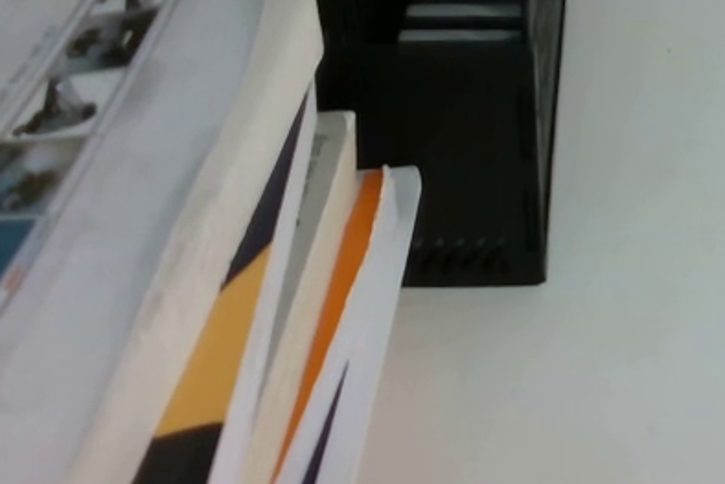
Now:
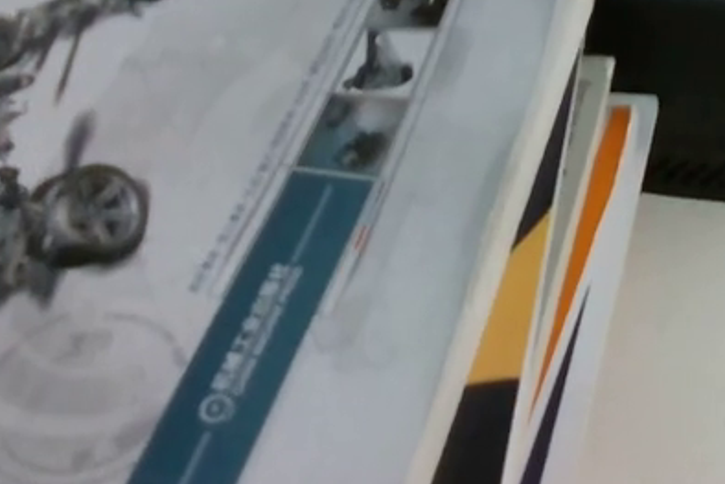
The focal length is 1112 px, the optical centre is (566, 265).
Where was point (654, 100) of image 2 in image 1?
[414, 172]
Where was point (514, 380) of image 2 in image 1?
[217, 423]
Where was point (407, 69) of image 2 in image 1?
[90, 108]
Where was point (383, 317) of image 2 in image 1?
[32, 355]
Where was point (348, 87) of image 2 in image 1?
[19, 134]
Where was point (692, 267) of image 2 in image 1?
[480, 353]
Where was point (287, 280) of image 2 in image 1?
out of view
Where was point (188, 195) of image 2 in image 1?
out of view
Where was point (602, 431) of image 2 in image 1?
out of view
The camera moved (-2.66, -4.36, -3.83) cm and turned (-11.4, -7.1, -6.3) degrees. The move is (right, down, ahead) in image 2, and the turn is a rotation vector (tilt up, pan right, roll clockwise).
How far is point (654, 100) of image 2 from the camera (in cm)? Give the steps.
Same point in image 1: (414, 172)
Lens distortion: small
Without the rotation = (414, 172) rotated by (11.4, 7.1, 6.3) degrees = (574, -65)
Shift in y = -65 - 100 = -165 px
Pixels from centre = -65 - 265 = -330 px
Depth = (focal length × move down - pixels from centre × move ahead) / shift = (1112 × (-4.36) - (-330) × (-3.83)) / (-165) = (-4848.32 - 1263.9) / (-165) = -6112.22 / (-165) = 37.0 cm
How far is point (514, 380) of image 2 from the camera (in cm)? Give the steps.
Same point in image 1: (217, 423)
Lens distortion: small
Without the rotation = (217, 423) rotated by (11.4, 7.1, 6.3) degrees = (362, 169)
Shift in y = 169 - 380 = -211 px
Pixels from centre = 169 - 265 = -96 px
Depth = (focal length × move down - pixels from centre × move ahead) / shift = (1112 × (-4.36) - (-96) × (-3.83)) / (-211) = (-4848.32 - 367.68) / (-211) = -5216 / (-211) = 24.7 cm
